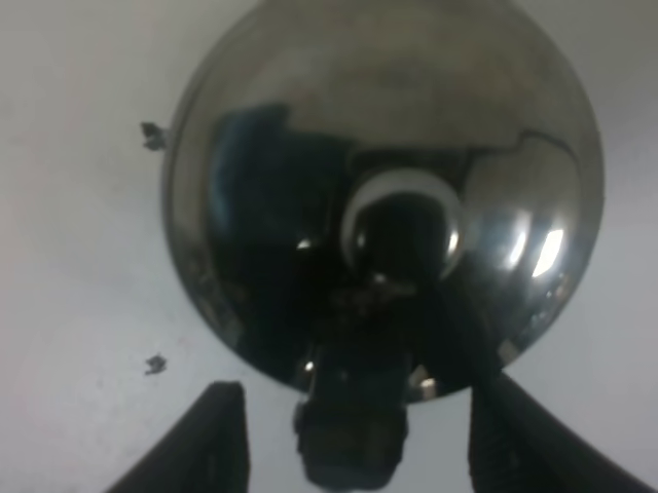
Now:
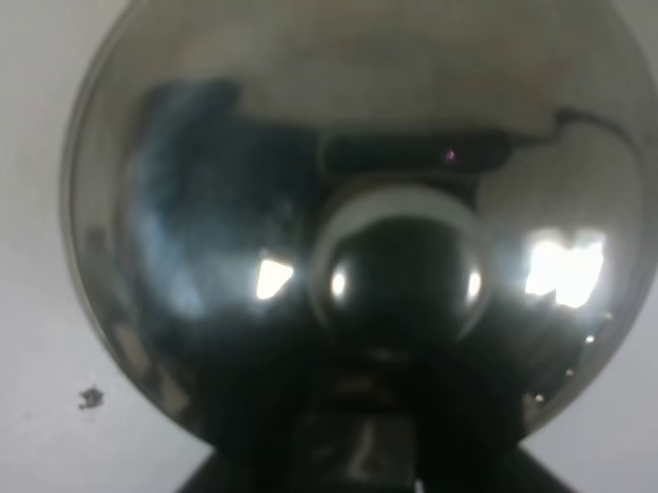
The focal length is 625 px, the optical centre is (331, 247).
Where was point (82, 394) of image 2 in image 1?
[148, 362]
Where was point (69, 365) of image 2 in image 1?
[136, 335]
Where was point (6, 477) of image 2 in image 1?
[82, 437]
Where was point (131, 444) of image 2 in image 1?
[189, 404]
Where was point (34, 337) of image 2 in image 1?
[107, 312]
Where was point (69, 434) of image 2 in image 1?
[137, 397]
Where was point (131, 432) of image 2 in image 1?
[189, 394]
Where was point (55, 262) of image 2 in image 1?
[124, 246]
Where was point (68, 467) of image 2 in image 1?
[136, 427]
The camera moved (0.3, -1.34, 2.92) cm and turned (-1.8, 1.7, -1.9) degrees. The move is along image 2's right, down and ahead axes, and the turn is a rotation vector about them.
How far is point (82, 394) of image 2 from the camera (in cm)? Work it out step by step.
In image 1: (148, 362)
Lens distortion: small
Without the rotation = (148, 362) rotated by (1.8, -1.7, 1.9) degrees = (125, 336)
Shift in y = 336 - 394 = -58 px
Pixels from centre = 336 - 247 = 89 px
Depth = (focal length · move down - pixels from centre · move ahead) / shift = (625 · (-1.34) - 89 · 2.92) / (-58) = (-837.5 - 259.88) / (-58) = -1097.38 / (-58) = 18.9 cm
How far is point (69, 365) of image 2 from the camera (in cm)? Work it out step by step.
In image 1: (136, 335)
Lens distortion: small
Without the rotation = (136, 335) rotated by (1.8, -1.7, 1.9) degrees = (114, 309)
Shift in y = 309 - 365 = -56 px
Pixels from centre = 309 - 247 = 62 px
Depth = (focal length · move down - pixels from centre · move ahead) / shift = (625 · (-1.34) - 62 · 2.92) / (-56) = (-837.5 - 181.04) / (-56) = -1018.54 / (-56) = 18.2 cm
